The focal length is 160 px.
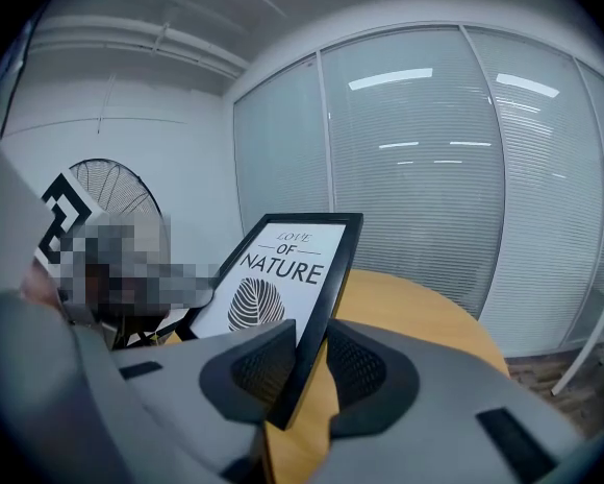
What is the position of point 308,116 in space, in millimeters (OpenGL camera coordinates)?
(41, 948, -1001)

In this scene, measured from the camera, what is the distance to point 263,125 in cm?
123.8

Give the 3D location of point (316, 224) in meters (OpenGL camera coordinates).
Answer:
(0.017, 0.021, -0.192)

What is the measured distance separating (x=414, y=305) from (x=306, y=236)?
0.547 m

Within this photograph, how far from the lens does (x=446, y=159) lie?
615 mm

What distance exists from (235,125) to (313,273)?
1.980 m

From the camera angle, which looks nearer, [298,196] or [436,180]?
[436,180]

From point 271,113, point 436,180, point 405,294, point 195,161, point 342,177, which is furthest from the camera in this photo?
point 195,161

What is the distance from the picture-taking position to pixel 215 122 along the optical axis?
1442mm

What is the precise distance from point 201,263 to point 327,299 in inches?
67.98

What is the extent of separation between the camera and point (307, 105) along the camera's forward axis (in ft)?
3.221

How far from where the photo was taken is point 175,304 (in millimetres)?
123

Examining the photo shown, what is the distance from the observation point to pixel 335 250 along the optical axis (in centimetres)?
14.5

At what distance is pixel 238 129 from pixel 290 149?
784 millimetres

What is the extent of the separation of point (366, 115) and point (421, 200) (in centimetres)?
64.2

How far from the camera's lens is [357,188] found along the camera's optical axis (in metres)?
0.957

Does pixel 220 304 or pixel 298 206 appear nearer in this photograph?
pixel 220 304

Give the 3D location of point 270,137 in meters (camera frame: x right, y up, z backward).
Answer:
(-0.289, 0.922, -1.231)

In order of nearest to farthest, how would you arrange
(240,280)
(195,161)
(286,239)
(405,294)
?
(240,280) → (286,239) → (405,294) → (195,161)

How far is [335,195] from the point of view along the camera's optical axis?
1.052m

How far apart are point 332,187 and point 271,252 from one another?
3.192 feet

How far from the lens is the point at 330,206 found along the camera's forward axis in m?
1.076

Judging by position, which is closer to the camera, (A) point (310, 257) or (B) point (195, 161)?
(A) point (310, 257)
